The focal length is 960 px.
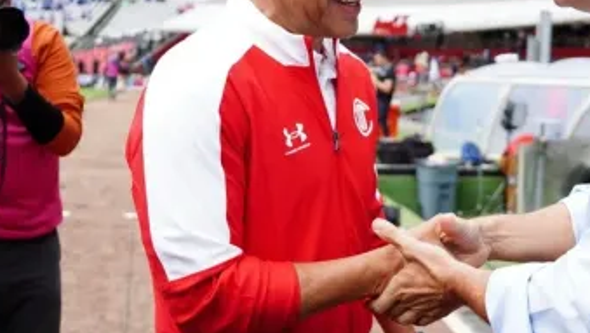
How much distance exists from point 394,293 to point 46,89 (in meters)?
1.84

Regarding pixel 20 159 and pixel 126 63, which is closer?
pixel 20 159

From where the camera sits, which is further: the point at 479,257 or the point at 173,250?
the point at 479,257

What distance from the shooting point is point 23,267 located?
3205mm

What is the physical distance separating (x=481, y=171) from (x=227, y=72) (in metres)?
9.16

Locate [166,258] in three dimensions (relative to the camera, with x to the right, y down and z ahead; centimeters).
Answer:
(-23, 17, 182)

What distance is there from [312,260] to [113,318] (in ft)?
15.2

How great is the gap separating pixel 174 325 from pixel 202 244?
33 centimetres

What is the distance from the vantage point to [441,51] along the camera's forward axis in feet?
157

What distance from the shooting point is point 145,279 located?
748cm

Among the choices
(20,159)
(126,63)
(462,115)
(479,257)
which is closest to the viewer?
(479,257)

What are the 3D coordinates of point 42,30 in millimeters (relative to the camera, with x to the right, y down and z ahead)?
(-833, -453, 3349)

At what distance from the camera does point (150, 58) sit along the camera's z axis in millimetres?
44078

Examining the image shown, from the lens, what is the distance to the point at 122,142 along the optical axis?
17812 mm

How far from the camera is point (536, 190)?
909cm

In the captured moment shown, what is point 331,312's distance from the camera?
2.04m

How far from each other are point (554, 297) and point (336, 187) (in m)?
0.71

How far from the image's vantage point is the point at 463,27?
1890 inches

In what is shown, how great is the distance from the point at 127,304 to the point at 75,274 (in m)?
0.98

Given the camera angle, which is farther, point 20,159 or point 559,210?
point 20,159

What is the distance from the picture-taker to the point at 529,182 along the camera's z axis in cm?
914

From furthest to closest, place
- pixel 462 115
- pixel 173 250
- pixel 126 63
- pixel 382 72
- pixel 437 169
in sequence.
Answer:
pixel 126 63
pixel 382 72
pixel 462 115
pixel 437 169
pixel 173 250

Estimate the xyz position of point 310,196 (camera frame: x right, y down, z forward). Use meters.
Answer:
(0.03, 0.06, 1.95)
